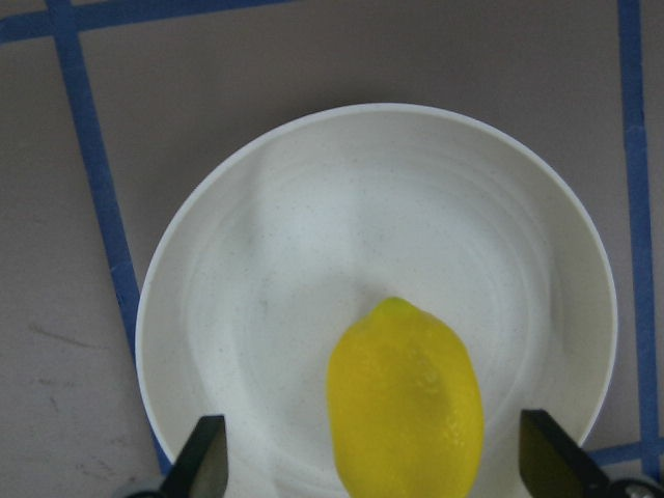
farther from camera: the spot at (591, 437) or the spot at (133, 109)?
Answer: The spot at (591, 437), by depth.
